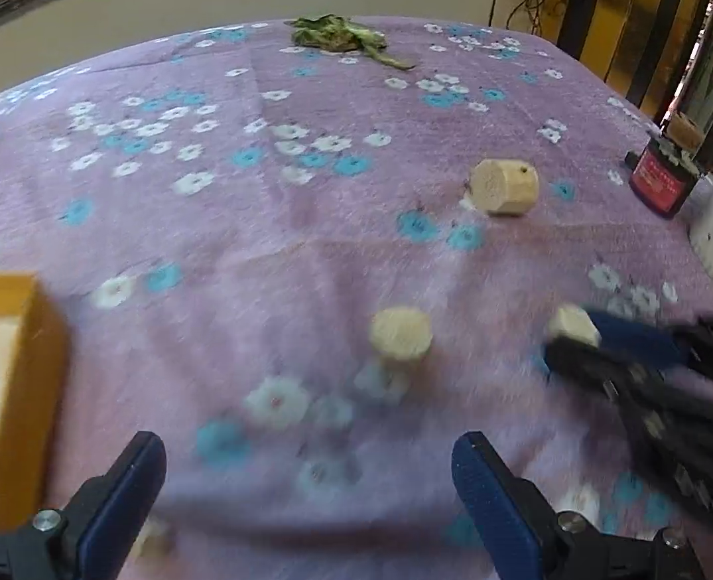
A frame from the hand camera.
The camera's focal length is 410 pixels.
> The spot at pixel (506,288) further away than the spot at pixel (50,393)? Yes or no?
yes
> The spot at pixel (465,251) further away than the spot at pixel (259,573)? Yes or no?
yes
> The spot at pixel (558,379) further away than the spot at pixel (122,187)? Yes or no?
no
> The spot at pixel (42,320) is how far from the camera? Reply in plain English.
Looks like 14.3 cm.
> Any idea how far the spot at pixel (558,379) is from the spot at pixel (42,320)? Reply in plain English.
The distance is about 24.5 cm.
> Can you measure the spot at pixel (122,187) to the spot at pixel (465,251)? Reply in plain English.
22.4 cm or so.
